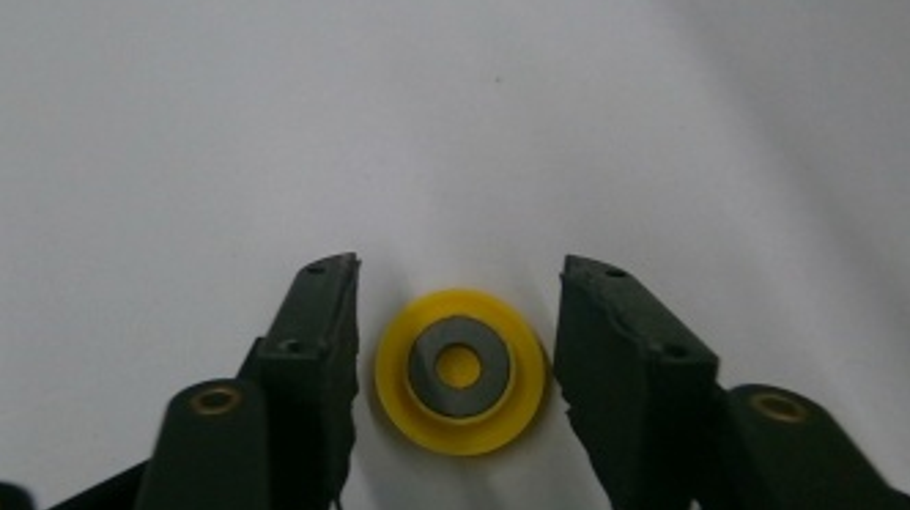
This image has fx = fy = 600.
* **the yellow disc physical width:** 1 in
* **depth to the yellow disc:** 4 in
